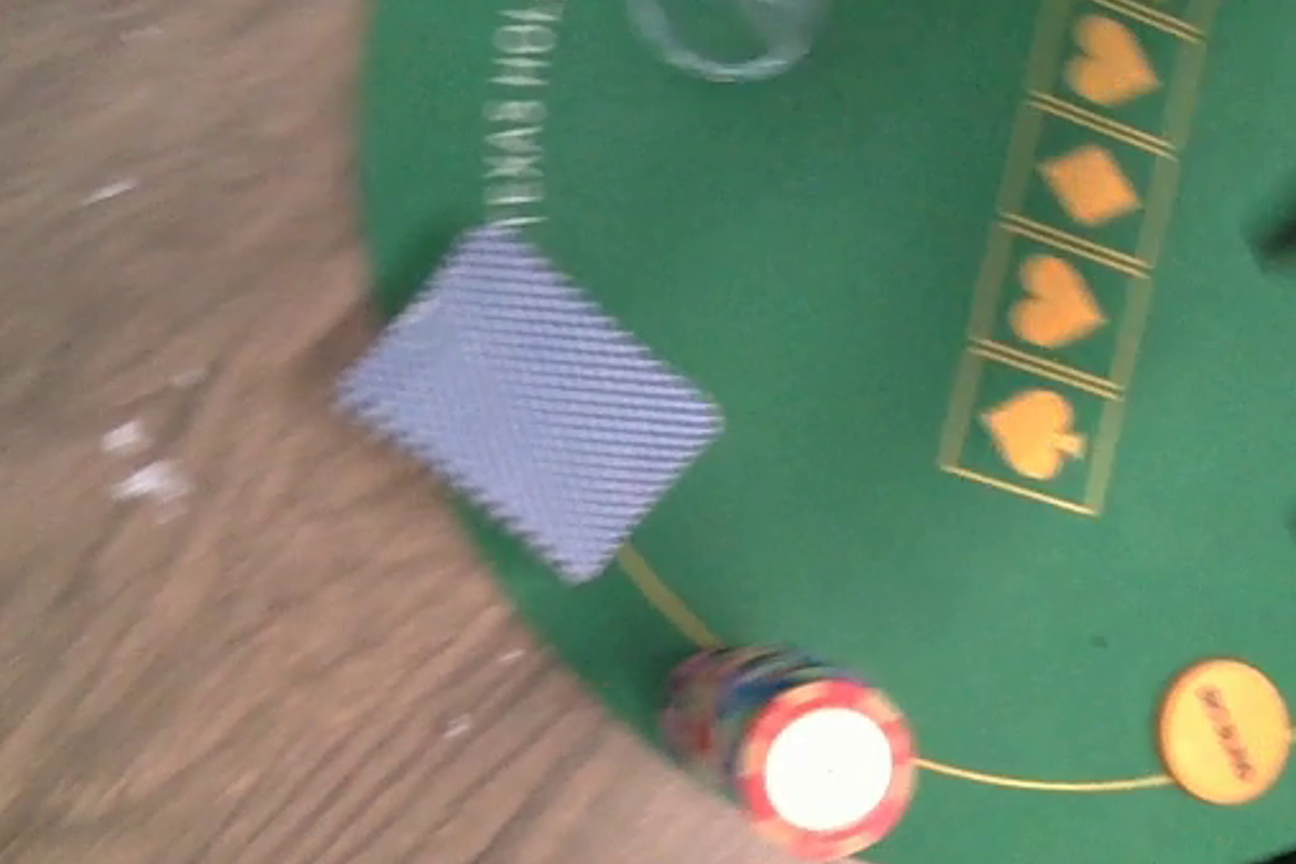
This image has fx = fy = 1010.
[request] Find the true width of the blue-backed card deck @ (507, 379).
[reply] 8.6 centimeters
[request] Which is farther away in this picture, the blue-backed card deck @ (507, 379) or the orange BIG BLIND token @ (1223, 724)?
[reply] the orange BIG BLIND token
